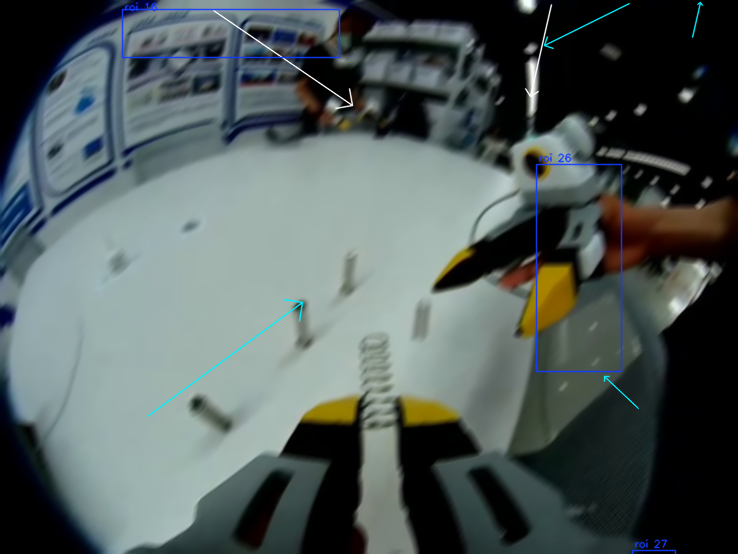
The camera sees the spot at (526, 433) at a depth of 0.195 m.
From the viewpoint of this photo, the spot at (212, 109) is 1.310 m away.
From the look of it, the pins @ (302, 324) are 0.217 m from the camera.
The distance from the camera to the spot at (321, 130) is 1.218 m.
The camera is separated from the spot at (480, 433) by 0.192 m.
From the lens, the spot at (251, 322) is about 0.251 m away.
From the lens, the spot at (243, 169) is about 0.637 m away.
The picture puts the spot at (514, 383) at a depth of 0.236 m.
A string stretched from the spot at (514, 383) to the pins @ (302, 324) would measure 0.246 m.
